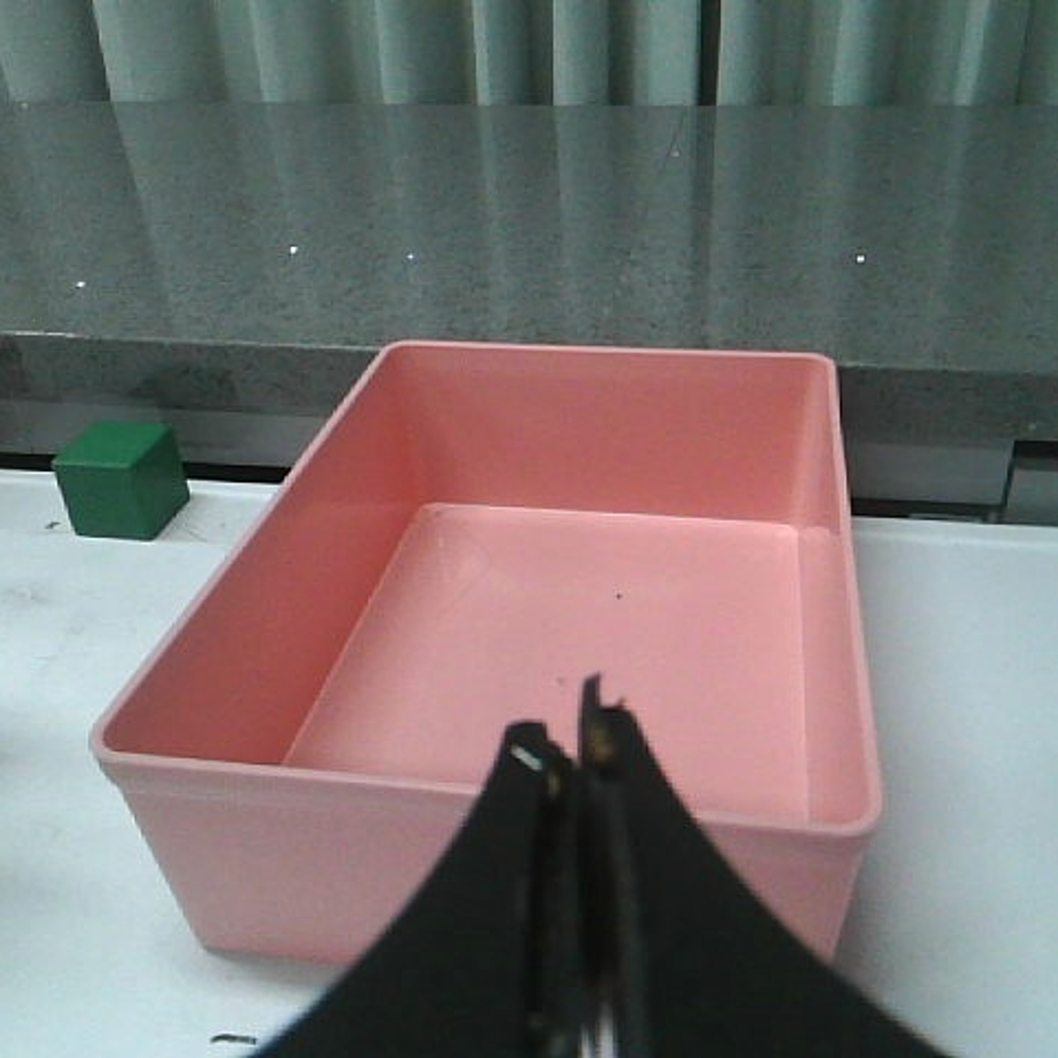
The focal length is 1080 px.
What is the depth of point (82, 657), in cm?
53.6
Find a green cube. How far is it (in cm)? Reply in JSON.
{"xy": [122, 479], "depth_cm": 59.8}
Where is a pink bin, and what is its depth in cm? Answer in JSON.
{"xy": [508, 523], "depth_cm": 61.2}
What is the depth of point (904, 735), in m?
0.468
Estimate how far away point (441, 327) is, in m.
0.629
